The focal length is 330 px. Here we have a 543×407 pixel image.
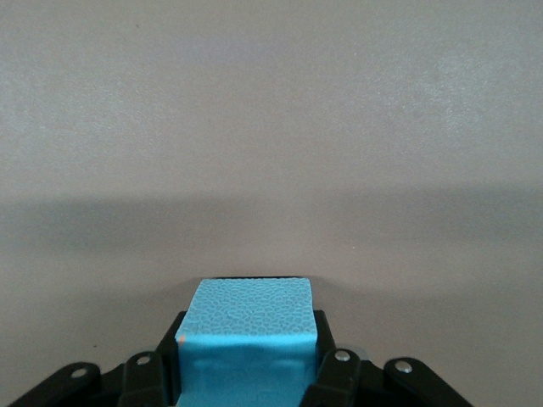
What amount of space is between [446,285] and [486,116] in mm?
95

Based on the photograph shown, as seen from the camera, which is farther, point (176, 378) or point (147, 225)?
point (147, 225)

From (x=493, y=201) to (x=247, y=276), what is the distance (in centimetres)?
14.3

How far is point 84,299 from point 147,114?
114 mm

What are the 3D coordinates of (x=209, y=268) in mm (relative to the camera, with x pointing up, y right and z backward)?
(-36, -36, -187)

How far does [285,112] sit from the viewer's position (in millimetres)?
174

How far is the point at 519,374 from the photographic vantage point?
0.194 m

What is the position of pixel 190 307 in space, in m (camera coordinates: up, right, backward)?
(-0.046, -0.037, -0.146)

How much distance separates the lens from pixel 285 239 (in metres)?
0.184

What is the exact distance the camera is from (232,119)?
0.175m

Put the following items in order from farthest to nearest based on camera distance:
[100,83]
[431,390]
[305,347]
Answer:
[100,83] > [305,347] > [431,390]

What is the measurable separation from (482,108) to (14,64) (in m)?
0.249

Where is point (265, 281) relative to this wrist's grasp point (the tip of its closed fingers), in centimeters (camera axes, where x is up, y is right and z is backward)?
(2.0, 0.6, -0.7)

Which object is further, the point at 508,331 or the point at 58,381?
the point at 508,331

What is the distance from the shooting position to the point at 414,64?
170 mm

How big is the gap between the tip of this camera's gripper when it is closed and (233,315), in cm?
3.0

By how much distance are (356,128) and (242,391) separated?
0.135 meters

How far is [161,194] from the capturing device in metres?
0.182

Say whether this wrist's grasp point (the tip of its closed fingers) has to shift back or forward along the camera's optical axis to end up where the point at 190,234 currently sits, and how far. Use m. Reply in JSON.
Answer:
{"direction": "forward", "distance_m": 0.021}

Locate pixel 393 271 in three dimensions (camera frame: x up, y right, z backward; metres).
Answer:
(-0.038, 0.068, -0.186)

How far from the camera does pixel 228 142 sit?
0.177 m

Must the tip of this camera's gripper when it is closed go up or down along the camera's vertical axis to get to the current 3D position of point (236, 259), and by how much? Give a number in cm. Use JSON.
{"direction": "up", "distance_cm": 2.9}

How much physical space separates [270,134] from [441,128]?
3.60 inches

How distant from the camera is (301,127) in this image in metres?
0.175

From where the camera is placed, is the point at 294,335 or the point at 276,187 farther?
the point at 276,187

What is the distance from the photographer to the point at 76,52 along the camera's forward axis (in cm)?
17.1

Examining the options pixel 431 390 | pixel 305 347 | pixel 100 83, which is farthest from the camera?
pixel 100 83
